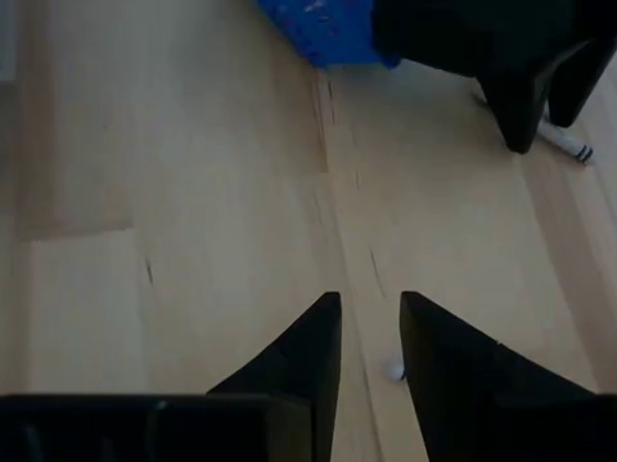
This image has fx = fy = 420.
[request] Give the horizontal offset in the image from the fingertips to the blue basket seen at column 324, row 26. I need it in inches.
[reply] left: 0.6 inches
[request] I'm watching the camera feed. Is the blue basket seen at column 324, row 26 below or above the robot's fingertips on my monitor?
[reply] above
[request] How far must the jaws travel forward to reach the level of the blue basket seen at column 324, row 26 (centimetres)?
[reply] approx. 11.8 centimetres
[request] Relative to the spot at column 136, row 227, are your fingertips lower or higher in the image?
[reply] lower
